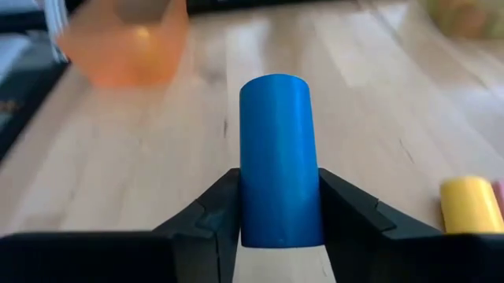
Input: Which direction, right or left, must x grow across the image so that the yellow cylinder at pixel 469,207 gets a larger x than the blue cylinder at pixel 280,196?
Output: Right
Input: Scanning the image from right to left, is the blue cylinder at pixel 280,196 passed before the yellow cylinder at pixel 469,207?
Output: No
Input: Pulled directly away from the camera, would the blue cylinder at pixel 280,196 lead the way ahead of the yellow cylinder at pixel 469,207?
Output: No
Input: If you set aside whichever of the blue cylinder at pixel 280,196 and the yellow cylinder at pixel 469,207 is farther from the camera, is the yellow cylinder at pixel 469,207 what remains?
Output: No
